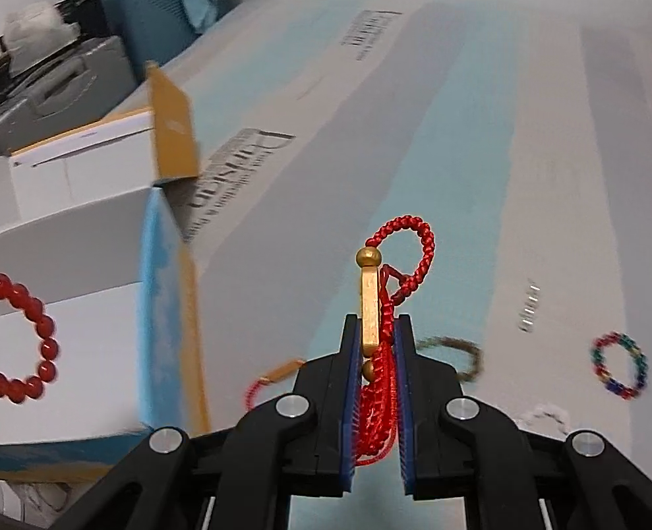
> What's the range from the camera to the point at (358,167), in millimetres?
541 millimetres
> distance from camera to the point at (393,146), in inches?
22 inches
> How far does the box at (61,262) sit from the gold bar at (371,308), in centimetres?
41 centimetres
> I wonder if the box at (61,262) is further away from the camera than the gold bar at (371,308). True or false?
true
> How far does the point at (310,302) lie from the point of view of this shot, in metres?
0.40 metres
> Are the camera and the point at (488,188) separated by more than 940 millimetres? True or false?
false
